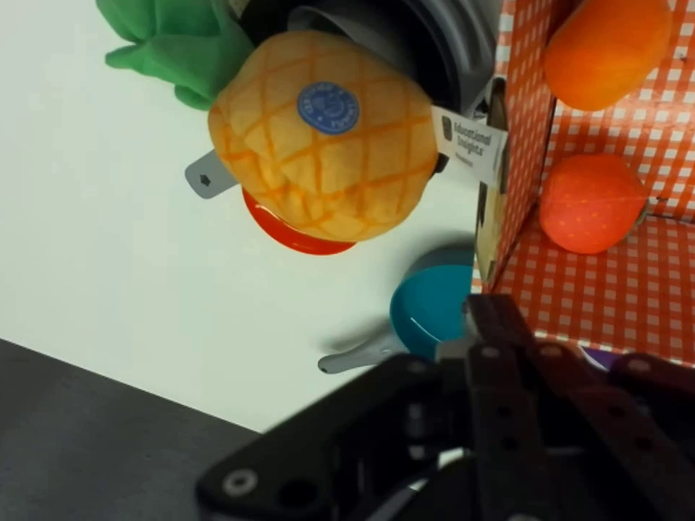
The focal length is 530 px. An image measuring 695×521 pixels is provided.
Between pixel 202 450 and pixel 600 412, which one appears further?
pixel 202 450

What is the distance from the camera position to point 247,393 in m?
0.575

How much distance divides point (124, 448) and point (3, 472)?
0.735 ft

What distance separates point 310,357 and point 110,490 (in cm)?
80.8

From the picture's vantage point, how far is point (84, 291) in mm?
566

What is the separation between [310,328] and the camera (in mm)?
476

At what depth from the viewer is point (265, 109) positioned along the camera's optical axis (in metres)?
0.202

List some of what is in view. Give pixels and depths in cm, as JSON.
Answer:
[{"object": "plushy", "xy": [319, 166], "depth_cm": 19.6}, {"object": "teal pan", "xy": [431, 303], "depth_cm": 40.1}]

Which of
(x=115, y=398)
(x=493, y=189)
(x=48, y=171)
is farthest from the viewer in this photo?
(x=115, y=398)

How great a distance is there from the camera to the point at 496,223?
206 millimetres

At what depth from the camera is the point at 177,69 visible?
221 mm

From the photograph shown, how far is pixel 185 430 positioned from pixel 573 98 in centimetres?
114.4

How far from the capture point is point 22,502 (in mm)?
1069

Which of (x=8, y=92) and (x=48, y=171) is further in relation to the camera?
(x=48, y=171)

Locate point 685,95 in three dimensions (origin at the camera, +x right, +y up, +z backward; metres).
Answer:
(0.172, 0.084, -0.258)

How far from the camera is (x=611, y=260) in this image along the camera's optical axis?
28.6 cm

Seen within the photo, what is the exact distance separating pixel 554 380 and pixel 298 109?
5.28 inches

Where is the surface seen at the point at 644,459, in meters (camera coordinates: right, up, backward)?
(0.047, -0.032, -0.081)
